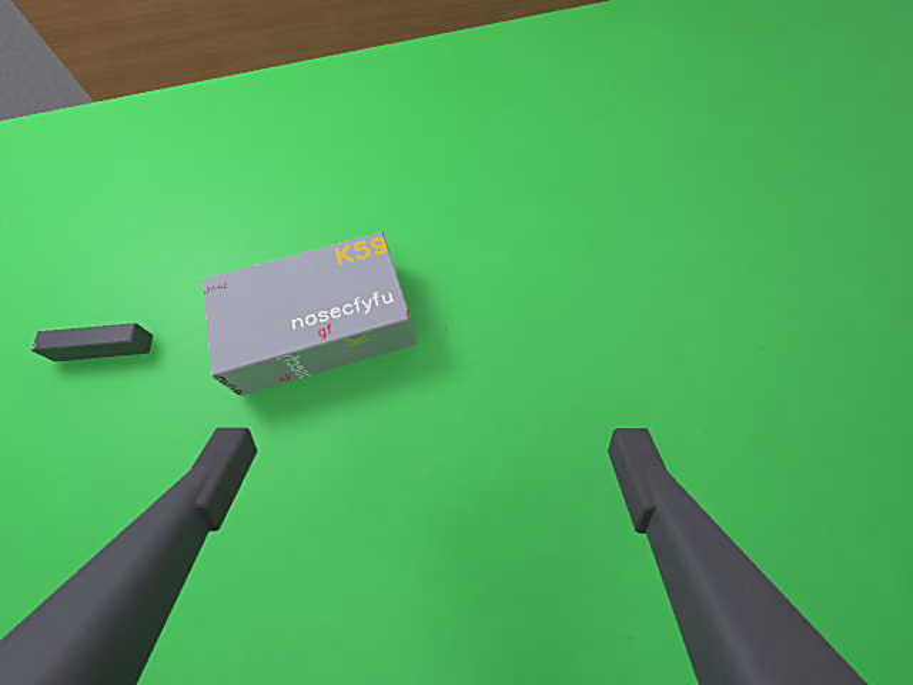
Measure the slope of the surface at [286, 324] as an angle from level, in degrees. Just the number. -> 0
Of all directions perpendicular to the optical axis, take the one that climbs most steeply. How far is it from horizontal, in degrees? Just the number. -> 25
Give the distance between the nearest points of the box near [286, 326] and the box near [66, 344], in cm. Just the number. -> 4.6
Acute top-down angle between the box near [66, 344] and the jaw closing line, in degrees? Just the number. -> 6
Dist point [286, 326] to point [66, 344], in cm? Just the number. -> 12.9
